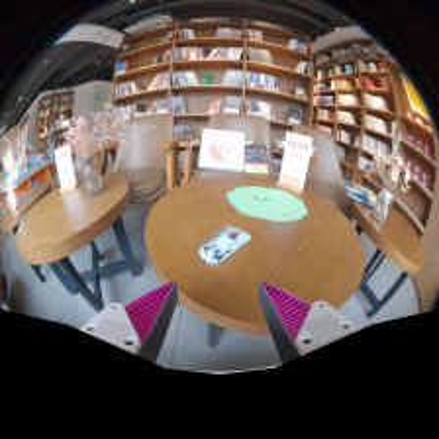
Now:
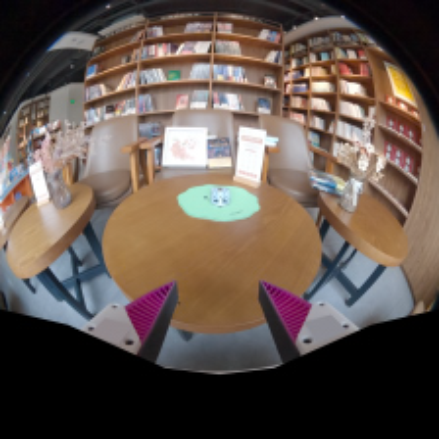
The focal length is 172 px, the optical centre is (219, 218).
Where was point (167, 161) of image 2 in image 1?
[204, 163]
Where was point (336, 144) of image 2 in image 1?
[361, 158]
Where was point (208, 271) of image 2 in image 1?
[271, 268]
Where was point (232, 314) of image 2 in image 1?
hidden
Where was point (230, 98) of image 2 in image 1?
[262, 107]
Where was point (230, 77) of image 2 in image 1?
[262, 85]
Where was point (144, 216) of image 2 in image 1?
[192, 210]
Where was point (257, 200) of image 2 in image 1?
[304, 205]
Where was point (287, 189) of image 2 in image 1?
[322, 198]
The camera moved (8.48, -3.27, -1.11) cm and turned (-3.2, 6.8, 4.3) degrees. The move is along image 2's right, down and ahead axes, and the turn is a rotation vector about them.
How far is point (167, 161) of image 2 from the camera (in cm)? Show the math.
In image 1: (204, 163)
Lens distortion: too large to triangulate
Depth by eye ≈ 104.1 cm
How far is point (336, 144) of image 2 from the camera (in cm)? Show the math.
In image 1: (361, 158)
Lens distortion: too large to triangulate
Depth by eye ≈ 195.2 cm
